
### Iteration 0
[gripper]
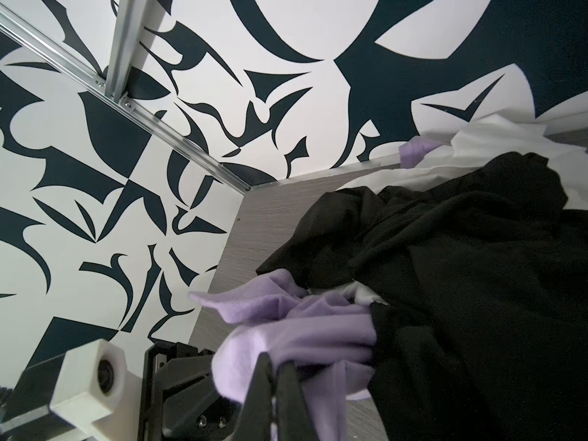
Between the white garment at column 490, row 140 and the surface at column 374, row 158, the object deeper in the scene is the surface at column 374, row 158.
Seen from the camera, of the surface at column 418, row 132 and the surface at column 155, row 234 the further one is the surface at column 155, row 234.
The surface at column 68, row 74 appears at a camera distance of 514 millimeters.
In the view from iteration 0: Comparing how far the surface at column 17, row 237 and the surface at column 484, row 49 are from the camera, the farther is the surface at column 17, row 237.

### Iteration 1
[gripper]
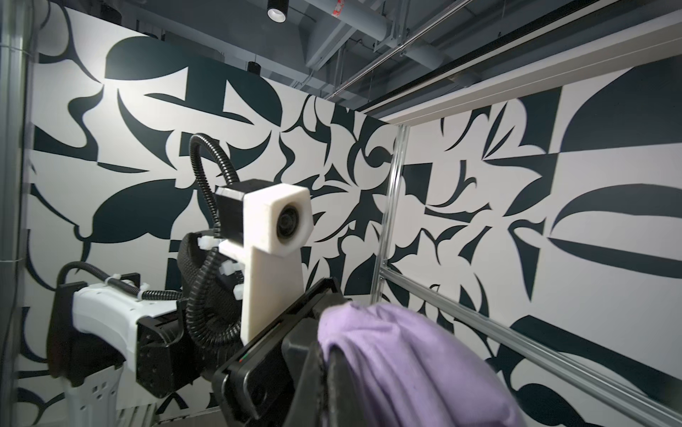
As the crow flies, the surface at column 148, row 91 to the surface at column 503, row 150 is 912 millimeters.
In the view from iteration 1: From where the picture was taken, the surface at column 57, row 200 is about 565 millimeters away.
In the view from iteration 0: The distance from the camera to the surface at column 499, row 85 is 304 millimeters.
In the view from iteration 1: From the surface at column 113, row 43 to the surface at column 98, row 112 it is 157 millimeters.
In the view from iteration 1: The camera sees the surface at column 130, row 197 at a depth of 620 millimeters.
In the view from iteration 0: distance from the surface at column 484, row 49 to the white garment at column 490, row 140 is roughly 95 millimeters
